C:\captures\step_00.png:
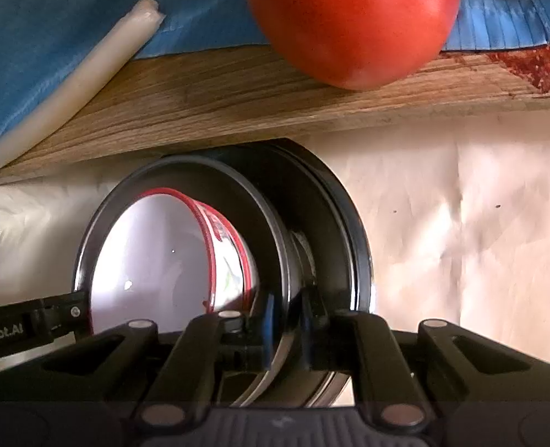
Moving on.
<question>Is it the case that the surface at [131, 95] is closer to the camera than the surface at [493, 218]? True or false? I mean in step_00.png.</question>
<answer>False</answer>
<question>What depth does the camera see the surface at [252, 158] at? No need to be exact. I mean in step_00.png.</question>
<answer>The surface at [252, 158] sits 7 in from the camera.</answer>
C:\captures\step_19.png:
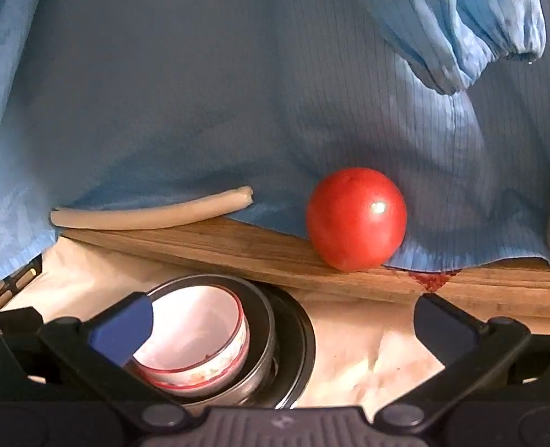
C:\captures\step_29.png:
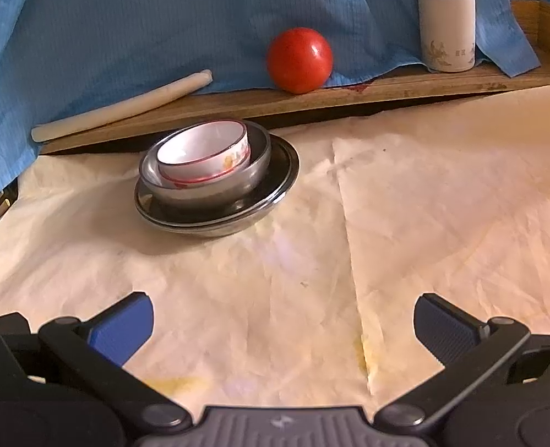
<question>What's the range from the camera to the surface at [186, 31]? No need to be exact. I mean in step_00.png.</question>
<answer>From the lens, the surface at [186, 31] is about 7 in away.</answer>
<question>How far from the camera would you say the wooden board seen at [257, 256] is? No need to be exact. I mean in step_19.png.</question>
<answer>From where the picture was taken, the wooden board seen at [257, 256] is about 12 in away.</answer>
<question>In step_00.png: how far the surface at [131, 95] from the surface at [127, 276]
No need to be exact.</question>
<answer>distance from the surface at [131, 95] to the surface at [127, 276] is roughly 4 in</answer>
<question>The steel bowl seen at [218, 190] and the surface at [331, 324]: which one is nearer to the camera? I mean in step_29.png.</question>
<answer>Of the steel bowl seen at [218, 190] and the surface at [331, 324], the shallower in depth is the surface at [331, 324].</answer>
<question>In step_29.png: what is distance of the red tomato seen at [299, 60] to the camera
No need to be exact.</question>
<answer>The camera depth at the red tomato seen at [299, 60] is 15 in.</answer>
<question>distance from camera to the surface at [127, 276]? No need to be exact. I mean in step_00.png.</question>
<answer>The surface at [127, 276] has a depth from the camera of 7 in.</answer>
